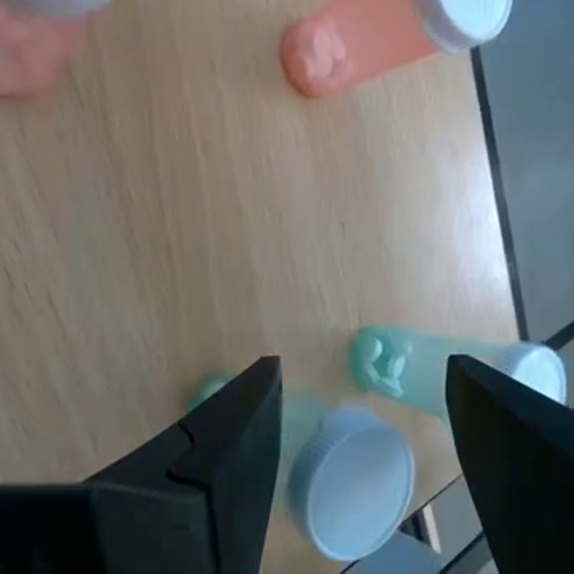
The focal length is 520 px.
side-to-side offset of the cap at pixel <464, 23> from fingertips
right: 1.8 cm
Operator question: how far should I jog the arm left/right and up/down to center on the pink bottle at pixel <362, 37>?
left: 0.1 cm / up: 6.9 cm
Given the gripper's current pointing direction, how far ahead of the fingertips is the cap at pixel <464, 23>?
about 2.2 cm
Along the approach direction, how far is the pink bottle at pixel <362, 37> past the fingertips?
about 4.7 cm
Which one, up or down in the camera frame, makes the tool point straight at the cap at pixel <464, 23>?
up
